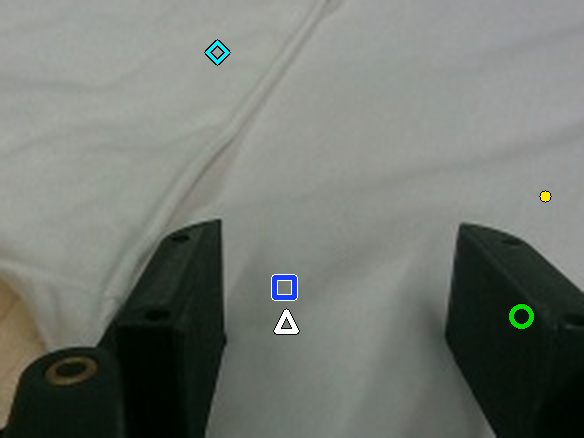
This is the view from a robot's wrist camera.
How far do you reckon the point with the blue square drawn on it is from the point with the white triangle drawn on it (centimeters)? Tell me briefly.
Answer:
Looks like 0.8 centimeters.
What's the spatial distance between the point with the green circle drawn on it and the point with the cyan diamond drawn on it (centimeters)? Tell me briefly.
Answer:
Close to 10.5 centimeters.
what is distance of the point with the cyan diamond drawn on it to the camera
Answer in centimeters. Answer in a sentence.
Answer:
The camera is 14.9 centimeters from the point with the cyan diamond drawn on it.
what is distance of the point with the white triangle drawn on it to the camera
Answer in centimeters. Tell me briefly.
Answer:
11.4 centimeters or so.
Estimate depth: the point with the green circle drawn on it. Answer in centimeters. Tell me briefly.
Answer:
7.3 centimeters or so.
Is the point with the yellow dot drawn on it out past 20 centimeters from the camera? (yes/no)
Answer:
No
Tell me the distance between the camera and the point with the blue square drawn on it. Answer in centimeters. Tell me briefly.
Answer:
Close to 11.8 centimeters.
